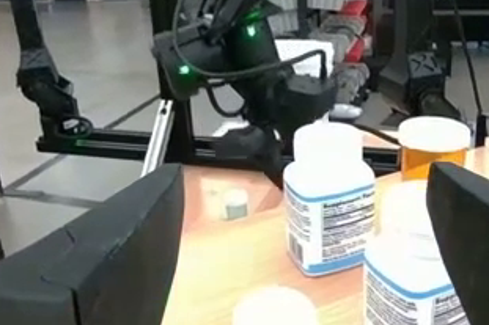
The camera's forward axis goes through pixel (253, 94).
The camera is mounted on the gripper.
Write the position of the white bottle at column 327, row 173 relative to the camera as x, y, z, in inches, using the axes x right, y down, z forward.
(1.6, 1.7, 11.1)
